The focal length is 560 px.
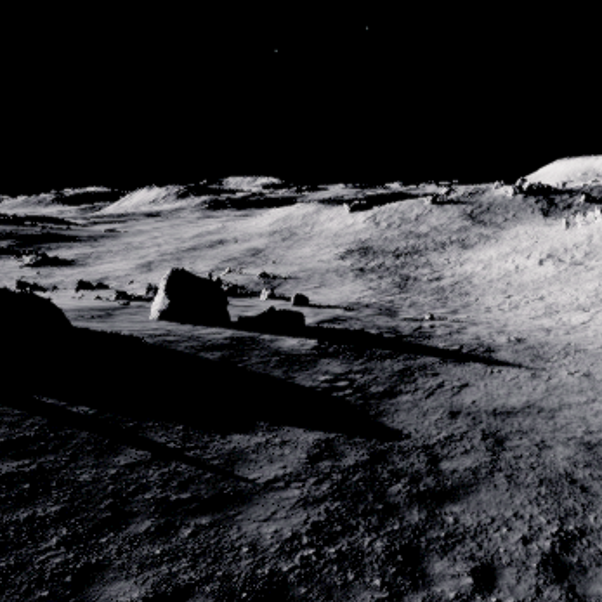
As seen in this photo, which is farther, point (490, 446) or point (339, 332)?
point (339, 332)

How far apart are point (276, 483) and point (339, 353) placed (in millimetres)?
11495

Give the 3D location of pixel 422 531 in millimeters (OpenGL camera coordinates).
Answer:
(1943, -3615, -8670)

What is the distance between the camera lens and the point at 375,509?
366 inches

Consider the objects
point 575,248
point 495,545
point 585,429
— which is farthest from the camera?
point 575,248

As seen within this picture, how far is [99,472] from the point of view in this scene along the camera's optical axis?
9.64m

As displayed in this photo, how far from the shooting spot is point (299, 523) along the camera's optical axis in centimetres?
865

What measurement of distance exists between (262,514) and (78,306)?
104ft

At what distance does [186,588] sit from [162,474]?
124 inches

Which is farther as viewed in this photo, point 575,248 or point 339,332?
point 575,248

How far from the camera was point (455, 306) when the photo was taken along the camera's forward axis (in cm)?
4507

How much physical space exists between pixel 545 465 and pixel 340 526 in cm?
538

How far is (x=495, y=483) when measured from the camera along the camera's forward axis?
34.6 ft

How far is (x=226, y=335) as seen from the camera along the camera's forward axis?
23.0 metres

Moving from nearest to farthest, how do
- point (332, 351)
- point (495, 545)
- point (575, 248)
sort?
point (495, 545)
point (332, 351)
point (575, 248)

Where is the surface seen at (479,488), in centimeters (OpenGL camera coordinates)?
(342, -355, -1031)

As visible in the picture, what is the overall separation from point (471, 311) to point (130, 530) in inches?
1434

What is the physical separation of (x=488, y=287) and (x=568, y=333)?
89.4 ft

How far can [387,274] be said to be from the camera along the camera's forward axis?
6723 cm

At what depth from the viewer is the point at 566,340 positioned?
84.7ft

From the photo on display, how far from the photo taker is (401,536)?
847 cm

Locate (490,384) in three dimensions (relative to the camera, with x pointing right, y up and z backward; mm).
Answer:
(6321, -2763, -17880)

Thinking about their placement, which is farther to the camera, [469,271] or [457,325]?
[469,271]
